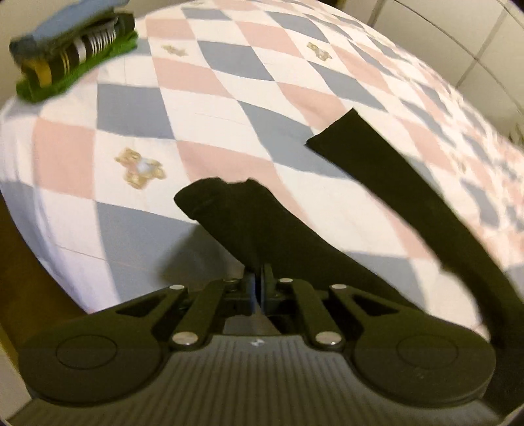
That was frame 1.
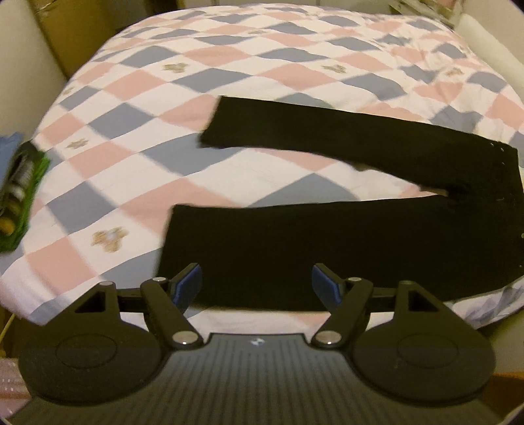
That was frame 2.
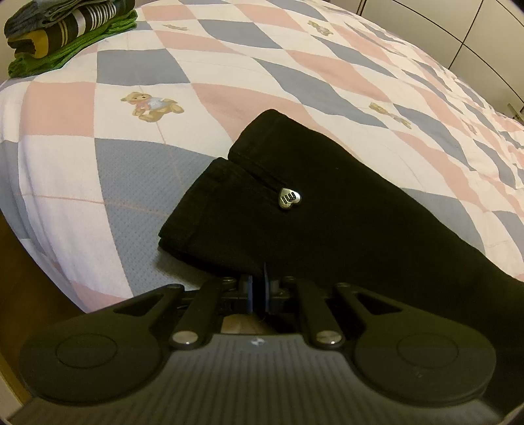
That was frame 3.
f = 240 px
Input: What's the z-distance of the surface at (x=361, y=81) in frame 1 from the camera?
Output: About 52.4 cm
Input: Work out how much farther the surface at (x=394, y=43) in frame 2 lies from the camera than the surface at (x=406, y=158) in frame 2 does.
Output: About 29.7 cm
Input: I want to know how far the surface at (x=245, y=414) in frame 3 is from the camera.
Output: About 3.5 cm
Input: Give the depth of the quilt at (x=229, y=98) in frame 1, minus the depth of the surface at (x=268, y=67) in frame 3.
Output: 5.4 cm
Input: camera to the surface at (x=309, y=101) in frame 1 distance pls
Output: About 43.7 cm
